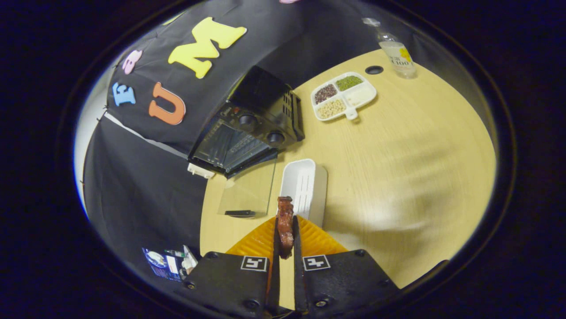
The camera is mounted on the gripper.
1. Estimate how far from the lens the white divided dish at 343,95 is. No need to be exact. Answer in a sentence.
Relative to the camera, the white divided dish at 343,95 sits at a depth of 27 centimetres.
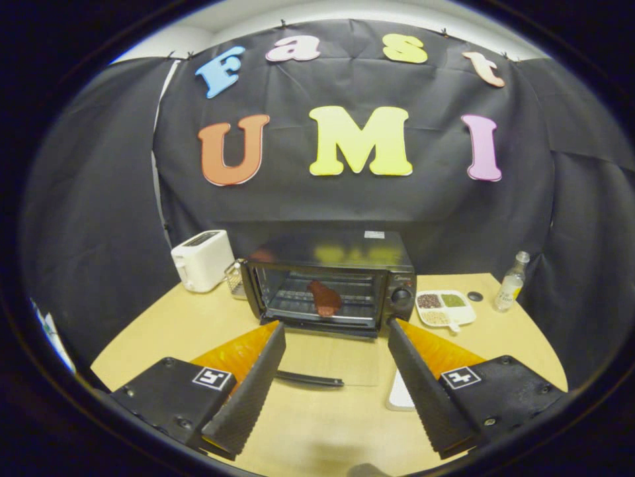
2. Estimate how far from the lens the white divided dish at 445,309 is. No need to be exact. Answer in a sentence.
Relative to the camera, the white divided dish at 445,309 sits at a depth of 43 centimetres.
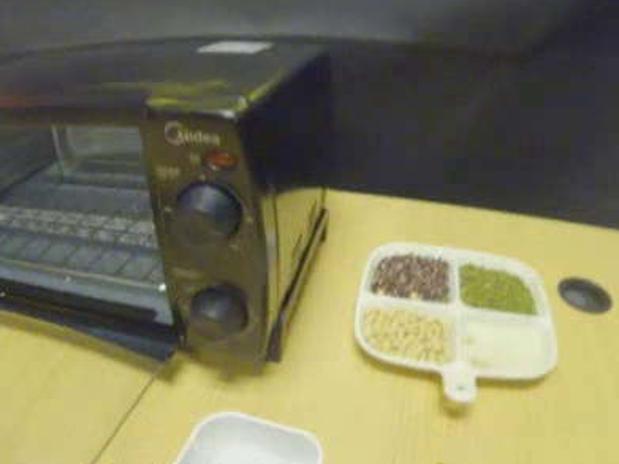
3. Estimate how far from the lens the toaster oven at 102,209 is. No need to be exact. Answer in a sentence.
Relative to the camera, the toaster oven at 102,209 sits at a depth of 45 centimetres.
